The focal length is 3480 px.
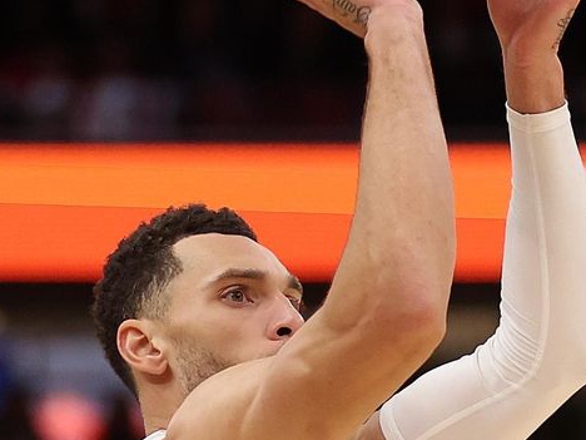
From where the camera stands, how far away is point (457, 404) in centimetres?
561

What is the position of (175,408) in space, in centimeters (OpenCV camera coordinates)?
(-19, 30, 555)

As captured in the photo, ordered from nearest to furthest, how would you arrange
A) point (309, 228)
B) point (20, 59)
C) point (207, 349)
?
point (207, 349)
point (309, 228)
point (20, 59)

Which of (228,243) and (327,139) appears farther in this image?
(327,139)

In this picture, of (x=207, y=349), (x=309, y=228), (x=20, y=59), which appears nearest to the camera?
(x=207, y=349)

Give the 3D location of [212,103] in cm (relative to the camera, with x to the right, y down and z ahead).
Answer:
(-39, -56, 1666)

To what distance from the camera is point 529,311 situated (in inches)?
213

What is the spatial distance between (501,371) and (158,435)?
56cm

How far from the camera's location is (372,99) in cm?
443

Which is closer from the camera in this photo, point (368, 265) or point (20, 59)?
point (368, 265)

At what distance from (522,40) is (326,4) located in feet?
2.10

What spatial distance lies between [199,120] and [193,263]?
431 inches

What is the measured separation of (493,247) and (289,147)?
38.9 inches

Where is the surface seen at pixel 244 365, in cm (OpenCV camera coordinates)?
(-7, 21, 494)

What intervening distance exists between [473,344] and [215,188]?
10.8 feet

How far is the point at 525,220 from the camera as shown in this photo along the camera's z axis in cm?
543

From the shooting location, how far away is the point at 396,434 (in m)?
5.76

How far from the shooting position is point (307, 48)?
58.2 ft

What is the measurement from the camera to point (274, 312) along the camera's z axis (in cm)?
543

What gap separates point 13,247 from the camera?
15.3 metres

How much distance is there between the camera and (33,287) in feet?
51.0

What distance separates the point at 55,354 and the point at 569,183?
13535 millimetres

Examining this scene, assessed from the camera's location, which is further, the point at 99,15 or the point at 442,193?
the point at 99,15
